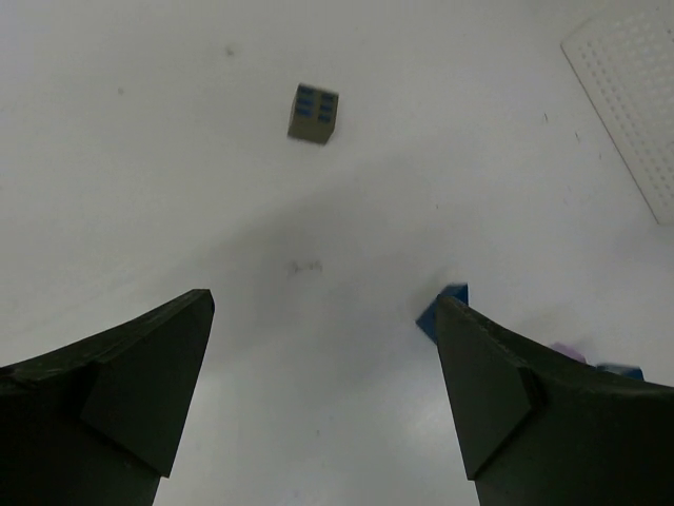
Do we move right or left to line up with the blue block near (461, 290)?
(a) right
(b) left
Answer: a
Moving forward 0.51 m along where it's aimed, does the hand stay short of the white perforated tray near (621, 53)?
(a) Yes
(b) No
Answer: b
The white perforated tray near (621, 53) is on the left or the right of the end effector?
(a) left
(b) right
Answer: b
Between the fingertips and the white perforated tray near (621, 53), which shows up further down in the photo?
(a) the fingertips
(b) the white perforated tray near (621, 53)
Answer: a
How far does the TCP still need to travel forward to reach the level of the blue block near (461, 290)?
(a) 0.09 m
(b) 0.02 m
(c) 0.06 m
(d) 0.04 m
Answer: a
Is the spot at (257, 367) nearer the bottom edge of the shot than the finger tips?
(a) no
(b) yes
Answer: b
